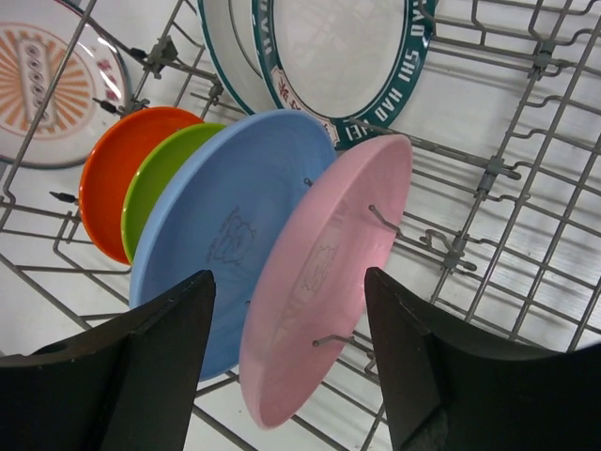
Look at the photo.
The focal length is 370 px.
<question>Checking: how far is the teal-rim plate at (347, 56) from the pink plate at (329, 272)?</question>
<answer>Looks like 18cm.</answer>
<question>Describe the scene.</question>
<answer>Several colourful plates or bowls stand in a grey wire rack, seen from above, with a white surface below. They include pink, blue, green and orange ones, plus white ones with dark teal rims and another with an orange pattern. Two dark gripper fingers reach in from the bottom edge, on either side of the pink one.</answer>
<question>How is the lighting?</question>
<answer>The light is soft and fairly even, with no harsh shadows.</answer>
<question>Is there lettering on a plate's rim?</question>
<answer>Yes, pale lettering on a dark teal rim.</answer>
